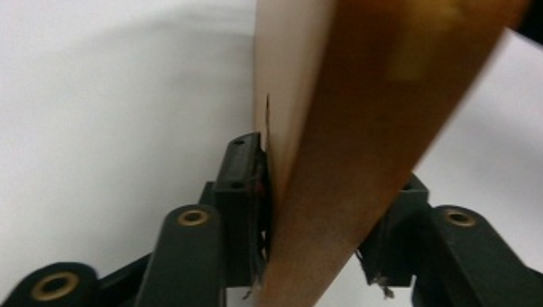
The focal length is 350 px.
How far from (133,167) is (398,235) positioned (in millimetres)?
113

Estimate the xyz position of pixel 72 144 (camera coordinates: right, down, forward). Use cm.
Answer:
(-8.5, -0.4, 14.8)

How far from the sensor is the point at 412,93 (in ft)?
0.146

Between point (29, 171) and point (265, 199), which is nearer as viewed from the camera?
point (265, 199)

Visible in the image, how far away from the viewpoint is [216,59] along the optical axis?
20.5 cm

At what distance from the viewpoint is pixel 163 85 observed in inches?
7.16

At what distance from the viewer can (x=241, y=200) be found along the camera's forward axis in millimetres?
76

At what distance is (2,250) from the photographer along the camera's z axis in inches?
4.60

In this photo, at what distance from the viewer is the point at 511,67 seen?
0.282 meters

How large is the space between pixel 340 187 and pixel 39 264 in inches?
4.38

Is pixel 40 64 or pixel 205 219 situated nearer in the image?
pixel 205 219

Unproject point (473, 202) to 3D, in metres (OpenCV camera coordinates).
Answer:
(0.105, 0.025, 0.179)

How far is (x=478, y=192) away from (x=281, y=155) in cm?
16.2

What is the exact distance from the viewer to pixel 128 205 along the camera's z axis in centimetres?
13.7

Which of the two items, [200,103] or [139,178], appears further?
[200,103]

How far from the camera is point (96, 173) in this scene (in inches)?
5.60

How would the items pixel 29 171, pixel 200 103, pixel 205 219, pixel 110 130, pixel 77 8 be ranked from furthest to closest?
pixel 77 8
pixel 200 103
pixel 110 130
pixel 29 171
pixel 205 219

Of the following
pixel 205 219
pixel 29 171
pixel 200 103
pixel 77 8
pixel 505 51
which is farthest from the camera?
pixel 505 51

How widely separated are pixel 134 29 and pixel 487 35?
0.675 ft

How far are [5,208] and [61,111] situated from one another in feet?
0.166

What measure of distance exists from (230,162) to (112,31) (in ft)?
0.511

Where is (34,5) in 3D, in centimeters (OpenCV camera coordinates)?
(-13.6, -8.4, 19.7)

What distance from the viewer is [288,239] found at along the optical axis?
7.3 centimetres
